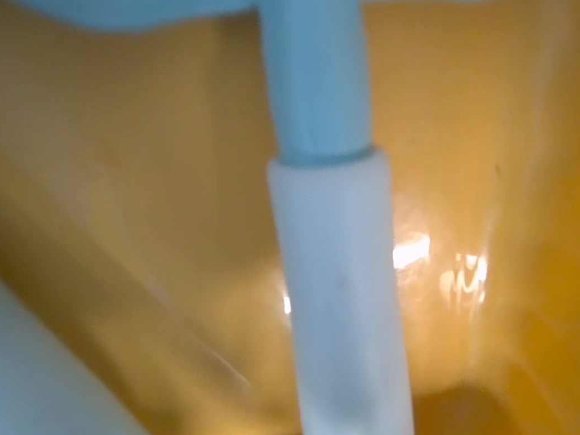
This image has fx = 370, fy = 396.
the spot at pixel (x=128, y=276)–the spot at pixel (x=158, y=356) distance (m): 0.021
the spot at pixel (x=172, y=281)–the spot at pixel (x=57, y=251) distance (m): 0.019
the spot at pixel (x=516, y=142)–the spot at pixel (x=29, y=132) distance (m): 0.076
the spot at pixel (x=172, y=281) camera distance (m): 0.079
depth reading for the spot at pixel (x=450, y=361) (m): 0.088
